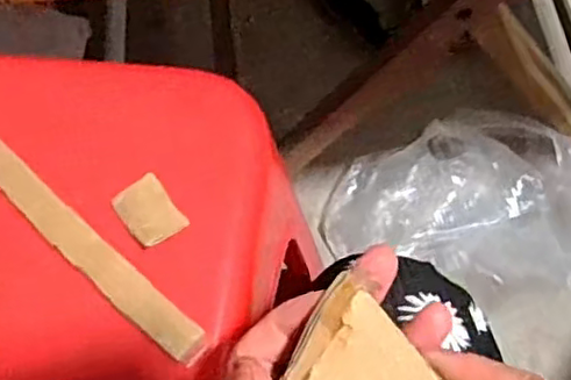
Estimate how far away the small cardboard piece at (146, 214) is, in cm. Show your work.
Opposite edges: (129, 185), (168, 238)
Actual span ≈ 3.3 cm
Apparent span = √((168 - 129)² + (238 - 185)²) = 66 px
Focal length ≈ 740 px
Distance from the camera = focal length × actual span / apparent span = 740 × 3.3 / 66 = 37.0 cm
